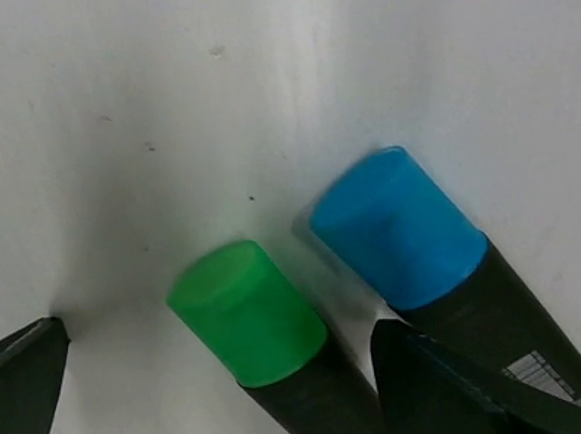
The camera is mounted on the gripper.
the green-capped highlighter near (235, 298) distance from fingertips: 2 cm.
